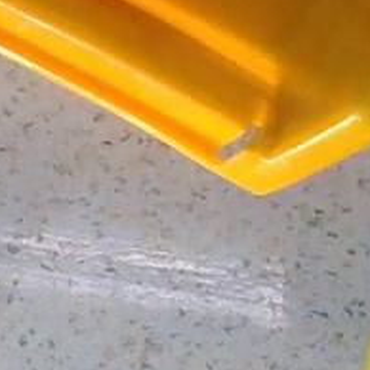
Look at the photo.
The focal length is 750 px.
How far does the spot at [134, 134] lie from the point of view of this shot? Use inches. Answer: approx. 8.7 inches
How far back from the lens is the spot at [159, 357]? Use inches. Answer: approx. 9.9 inches
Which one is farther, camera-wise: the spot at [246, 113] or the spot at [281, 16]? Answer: the spot at [281, 16]
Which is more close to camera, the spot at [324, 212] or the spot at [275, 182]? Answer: the spot at [275, 182]
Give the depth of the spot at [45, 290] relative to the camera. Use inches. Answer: approx. 9.7 inches
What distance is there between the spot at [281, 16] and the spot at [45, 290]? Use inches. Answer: approx. 4.6 inches
